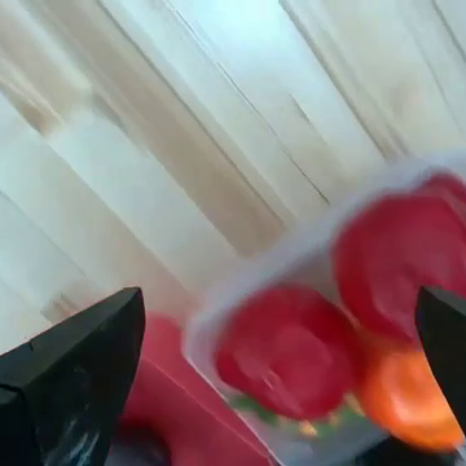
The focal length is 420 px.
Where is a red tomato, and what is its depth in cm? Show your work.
Position in the image: (286, 357)
Edge pixels: (235, 314), (353, 389)
Span in pixels = sqrt((353 - 235)^2 + (389 - 314)^2) = 140 px
Real span: about 6.9 cm
Depth = focal length * real span / span in pixels = 420 * 6.9 / 140 = 20.7 cm
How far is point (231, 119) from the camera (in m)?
0.255
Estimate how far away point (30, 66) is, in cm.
23.9
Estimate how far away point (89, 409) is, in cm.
7.7
